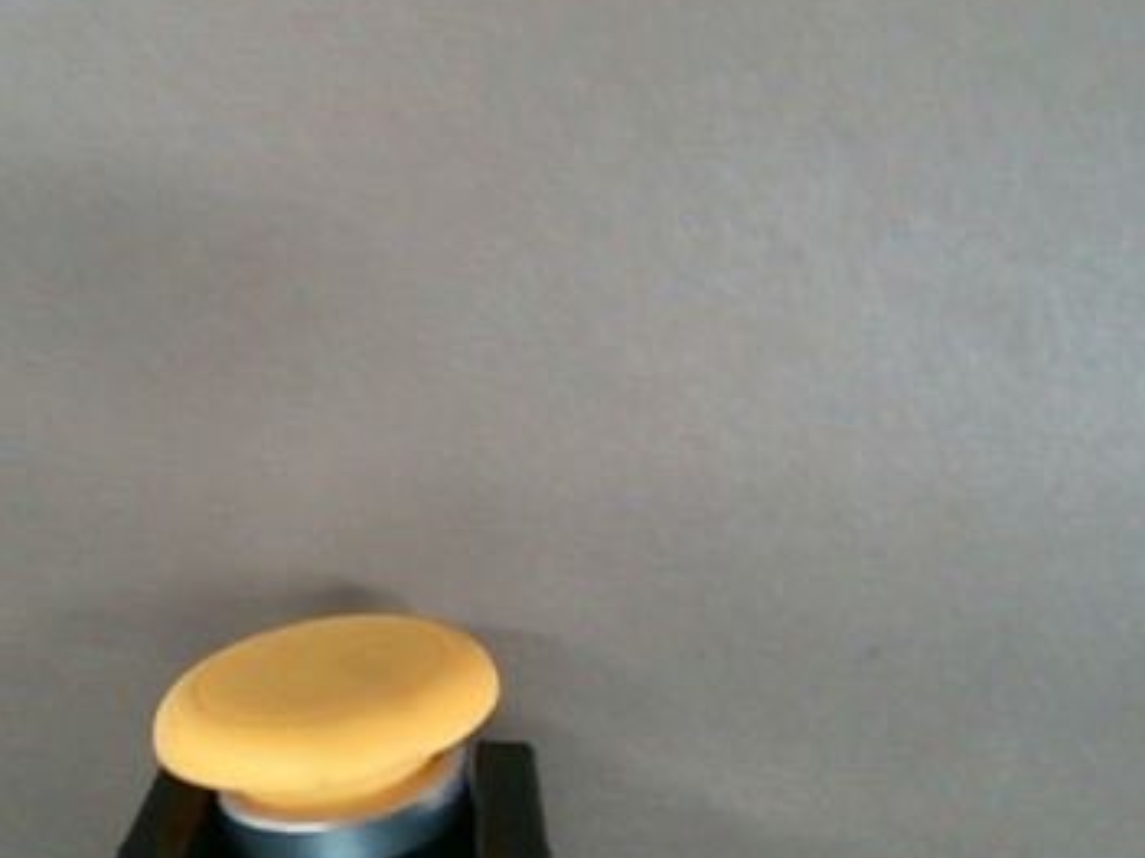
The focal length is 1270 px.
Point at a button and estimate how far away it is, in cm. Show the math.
Location: (327, 716)
Edge pixels: (158, 717), (484, 717)
Apparent span = 484 - 158 = 326 px
Real span ~ 3.5 cm
Distance = focal length * real span / apparent span = 1270 * 3.5 / 326 = 13.6 cm
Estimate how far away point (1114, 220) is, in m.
0.163
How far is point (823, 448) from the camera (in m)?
0.165
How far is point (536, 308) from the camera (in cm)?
16.3
